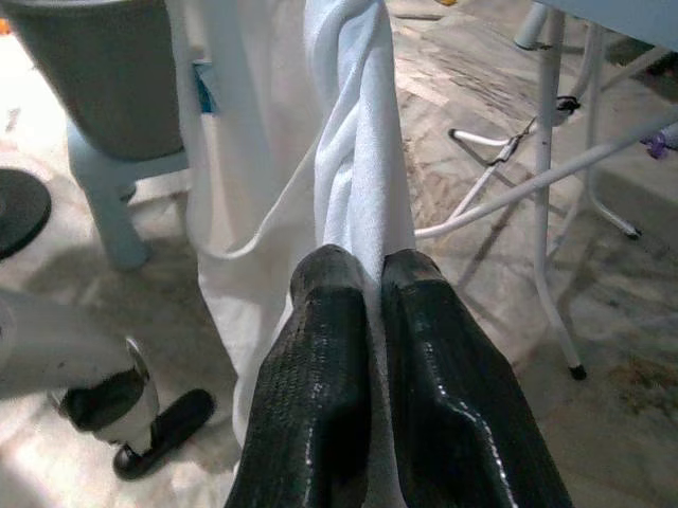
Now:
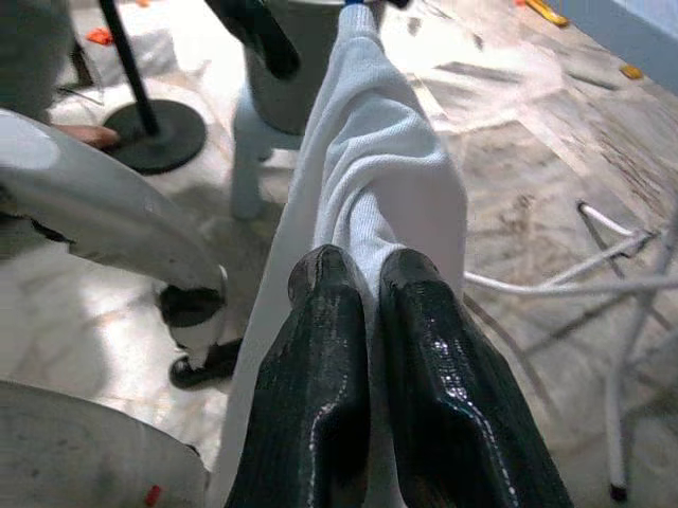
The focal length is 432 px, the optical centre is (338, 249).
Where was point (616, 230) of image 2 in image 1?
[489, 144]
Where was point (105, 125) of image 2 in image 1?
out of view
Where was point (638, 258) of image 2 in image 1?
[514, 162]
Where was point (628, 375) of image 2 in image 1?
[549, 268]
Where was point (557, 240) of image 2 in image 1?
[445, 172]
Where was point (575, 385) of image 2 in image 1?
[511, 296]
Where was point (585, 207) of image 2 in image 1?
[456, 133]
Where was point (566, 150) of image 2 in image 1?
[419, 87]
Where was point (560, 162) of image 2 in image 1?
[419, 99]
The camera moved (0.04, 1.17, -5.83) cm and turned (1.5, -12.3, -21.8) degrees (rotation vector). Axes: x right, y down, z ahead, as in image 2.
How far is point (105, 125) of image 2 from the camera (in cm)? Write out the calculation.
Same point in image 1: out of view, so can't triangulate
Depth by eye ≈ 128.1 cm
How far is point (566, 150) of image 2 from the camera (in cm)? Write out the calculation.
Same point in image 1: (419, 87)
Lens distortion: small
With the camera's turn undone = (419, 87) rotated by (-1.5, 12.3, 21.8) degrees = (575, 150)
Parallax in x = 575 - 566 = 9 px, too small to triangulate
Depth by eye ≈ 142.6 cm
